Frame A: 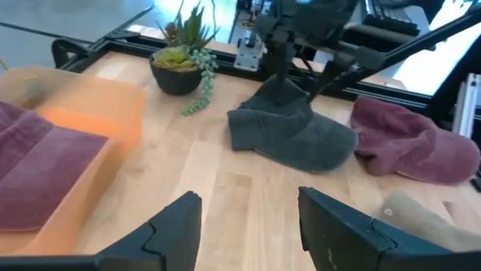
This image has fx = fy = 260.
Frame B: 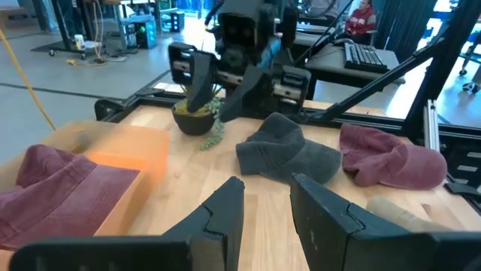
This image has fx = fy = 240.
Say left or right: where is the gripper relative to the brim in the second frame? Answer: left
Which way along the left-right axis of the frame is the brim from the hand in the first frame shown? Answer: left
